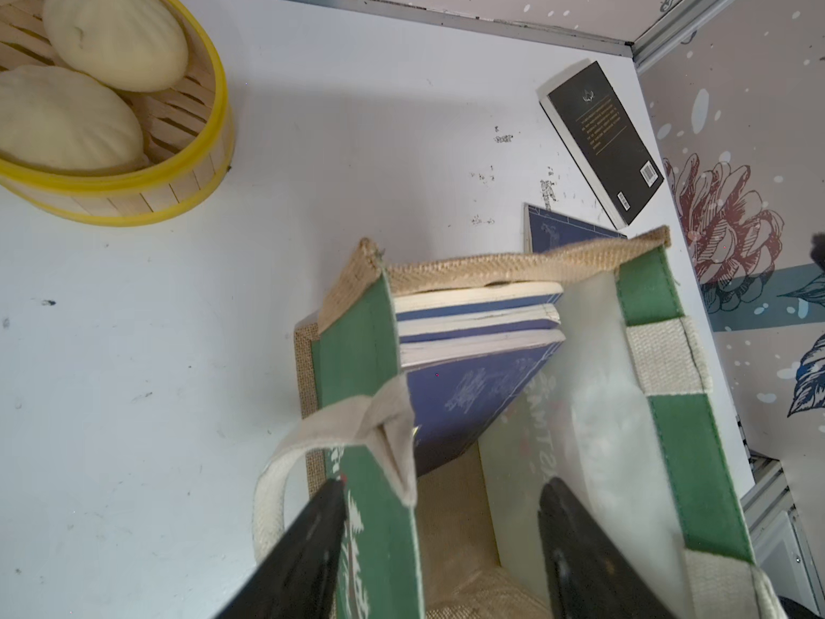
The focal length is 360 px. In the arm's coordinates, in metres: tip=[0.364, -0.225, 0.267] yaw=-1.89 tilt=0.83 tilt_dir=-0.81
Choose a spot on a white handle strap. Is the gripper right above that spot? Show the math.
White handle strap: at (366, 421)
Going straight down, the gripper lands at: (413, 479)
Gap right in the picture ≈ -0.013 m
Gap up in the picture ≈ 0.016 m
Picture right, in the arm's axes = (cos(yaw), sin(yaw)) = (cos(-1.89), sin(-1.89)) = (-0.314, -0.949)
Picture up, in the arm's axes = (-sin(yaw), cos(yaw)) = (0.949, -0.314)
Move = gap right * picture right + gap up * picture up = -0.013 * (-0.314, -0.949) + 0.016 * (0.949, -0.314) = (0.019, 0.007) m
Goal = tip + move = (0.364, -0.225) + (0.019, 0.007) = (0.383, -0.218) m
Length of the move = sqrt(0.019^2 + 0.007^2) = 0.02025 m
Lined up (within 0.02 m)? 0.02025 >= 0.02, so no
